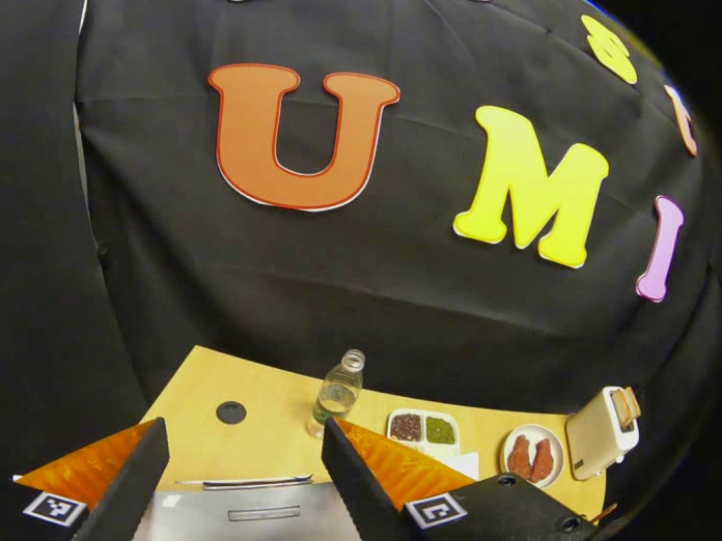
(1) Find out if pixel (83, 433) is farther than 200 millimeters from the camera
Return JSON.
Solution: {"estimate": true}
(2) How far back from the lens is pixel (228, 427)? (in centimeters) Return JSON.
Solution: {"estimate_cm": 43.3}
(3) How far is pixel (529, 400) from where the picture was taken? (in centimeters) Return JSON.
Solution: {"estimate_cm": 80.6}
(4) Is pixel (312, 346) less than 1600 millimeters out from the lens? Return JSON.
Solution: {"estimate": true}
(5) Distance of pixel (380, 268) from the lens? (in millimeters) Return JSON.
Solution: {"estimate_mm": 610}
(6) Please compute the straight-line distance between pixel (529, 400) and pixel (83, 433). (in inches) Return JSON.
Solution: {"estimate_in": 48.9}
